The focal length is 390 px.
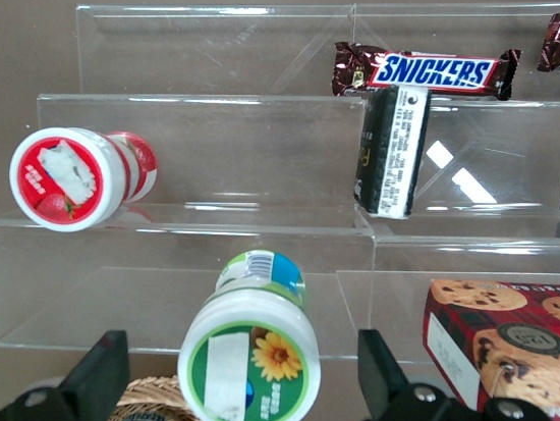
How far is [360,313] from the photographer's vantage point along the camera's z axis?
9.27 inches

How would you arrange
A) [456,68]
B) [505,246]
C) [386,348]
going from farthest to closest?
[456,68]
[505,246]
[386,348]

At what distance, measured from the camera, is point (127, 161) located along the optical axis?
226mm

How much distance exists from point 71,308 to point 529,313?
0.25m

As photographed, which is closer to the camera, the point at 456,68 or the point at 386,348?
the point at 386,348

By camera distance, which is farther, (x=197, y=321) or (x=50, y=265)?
(x=50, y=265)

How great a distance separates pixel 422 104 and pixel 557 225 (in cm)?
15.2

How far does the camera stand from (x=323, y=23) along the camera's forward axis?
34.4cm

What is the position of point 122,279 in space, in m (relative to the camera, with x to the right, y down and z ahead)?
(-0.094, 0.041, 0.232)

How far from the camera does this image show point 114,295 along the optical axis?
0.765ft

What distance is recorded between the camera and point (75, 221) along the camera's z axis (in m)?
0.20

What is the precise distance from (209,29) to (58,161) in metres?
0.21

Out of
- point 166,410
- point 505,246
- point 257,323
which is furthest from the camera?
point 166,410

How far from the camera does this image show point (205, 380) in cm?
14.7

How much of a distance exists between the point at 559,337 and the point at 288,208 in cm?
17.9

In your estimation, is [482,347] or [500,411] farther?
[482,347]

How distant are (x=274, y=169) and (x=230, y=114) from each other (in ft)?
0.17

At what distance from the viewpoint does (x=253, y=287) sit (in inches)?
6.42

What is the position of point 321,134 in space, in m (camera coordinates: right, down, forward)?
(0.029, -0.055, 0.280)

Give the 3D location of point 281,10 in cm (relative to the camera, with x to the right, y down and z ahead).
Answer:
(0.1, -17.7, 34.2)

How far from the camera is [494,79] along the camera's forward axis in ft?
1.00

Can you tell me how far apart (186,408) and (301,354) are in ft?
0.84

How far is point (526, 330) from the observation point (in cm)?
17.1
